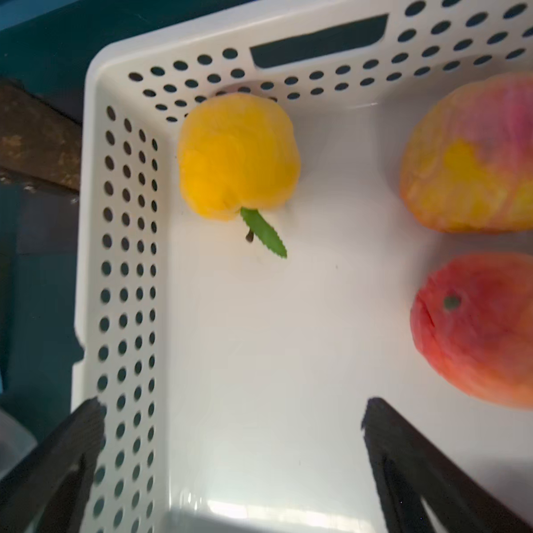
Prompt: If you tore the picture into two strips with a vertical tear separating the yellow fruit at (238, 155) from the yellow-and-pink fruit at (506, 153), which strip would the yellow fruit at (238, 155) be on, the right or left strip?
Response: left

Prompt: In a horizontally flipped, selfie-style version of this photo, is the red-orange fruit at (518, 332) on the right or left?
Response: left

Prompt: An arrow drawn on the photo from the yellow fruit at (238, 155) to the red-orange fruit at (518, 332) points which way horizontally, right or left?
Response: right

